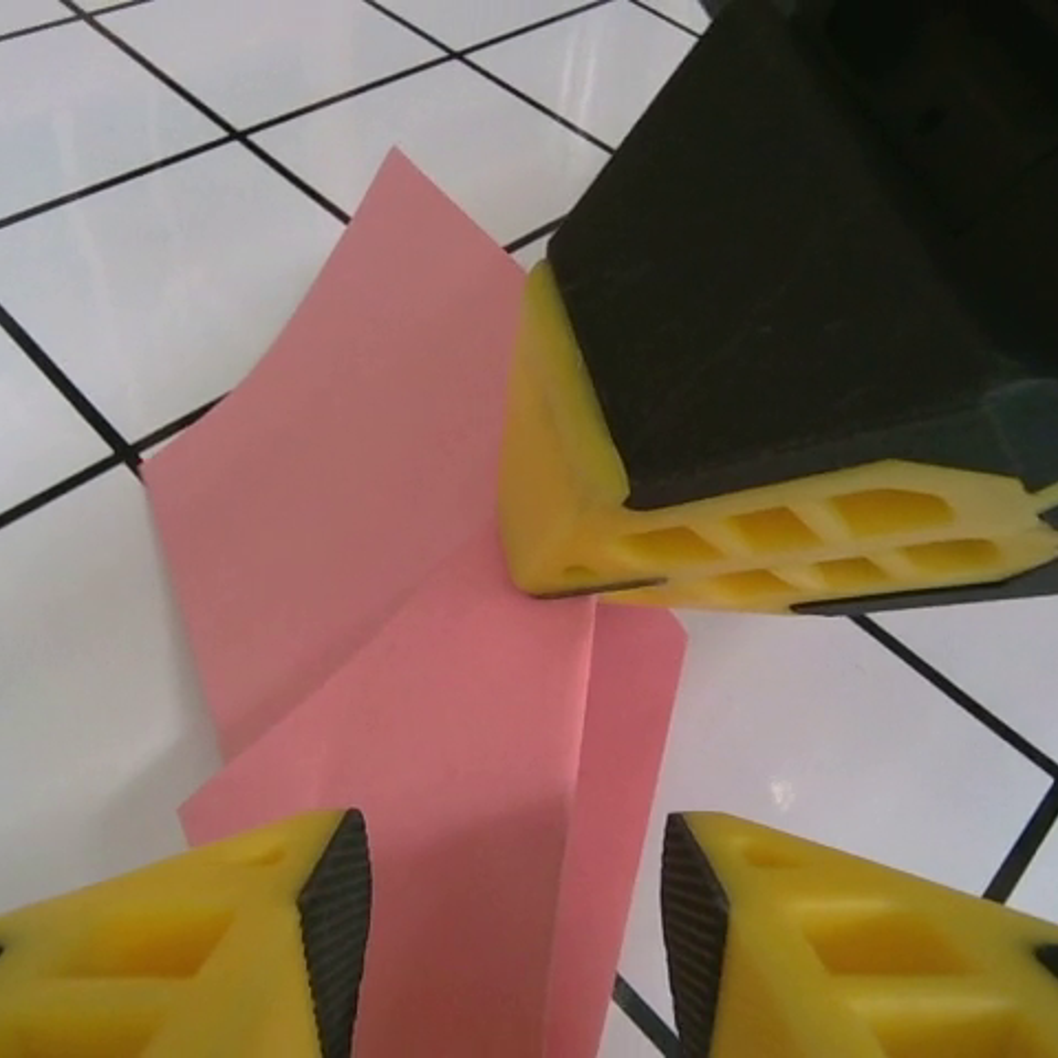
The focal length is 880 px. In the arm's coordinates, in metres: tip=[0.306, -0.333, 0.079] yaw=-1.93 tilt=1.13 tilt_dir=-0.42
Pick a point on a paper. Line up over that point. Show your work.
Paper: at (382, 677)
Spot straight below the gripper: (499, 898)
Offset right in the image: about -0.017 m
Offset up in the image: about 0.032 m
Image right, in the arm's axes = (cos(yaw), sin(yaw)) = (cos(-1.93), sin(-1.93)) = (-0.352, -0.936)
Image up, in the arm's axes = (-sin(yaw), cos(yaw)) = (0.936, -0.352)
Move = offset right * image right + offset up * image up = -0.017 * (-0.352, -0.936) + 0.032 * (0.936, -0.352) = (0.036, 0.005) m
New position = tip + move = (0.306, -0.333) + (0.036, 0.005) = (0.342, -0.328) m
Length of the move = sqrt(0.036^2 + 0.005^2) = 0.036 m
Lined up to begin with (within 0.02 m)? 0.036 >= 0.02, so no
